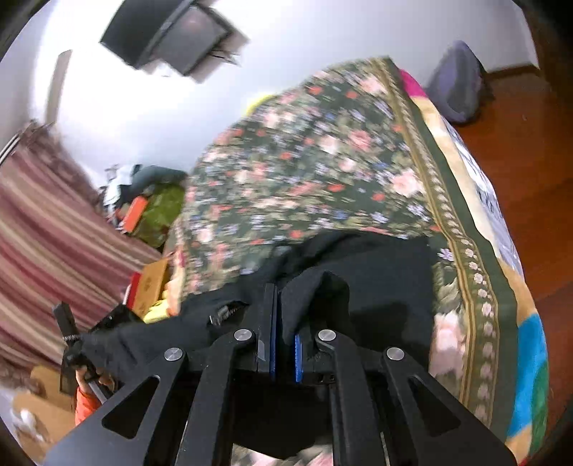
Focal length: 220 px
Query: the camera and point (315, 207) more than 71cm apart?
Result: No.
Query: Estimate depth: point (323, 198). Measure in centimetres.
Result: Estimated at 38.0cm.
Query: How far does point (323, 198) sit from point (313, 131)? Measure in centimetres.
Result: About 18.2cm apart.
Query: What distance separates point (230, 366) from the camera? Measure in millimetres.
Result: Somewhere near 62mm.
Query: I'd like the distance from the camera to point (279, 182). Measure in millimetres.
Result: The camera is 495mm from point (279, 182).
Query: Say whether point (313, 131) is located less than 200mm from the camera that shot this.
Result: No.
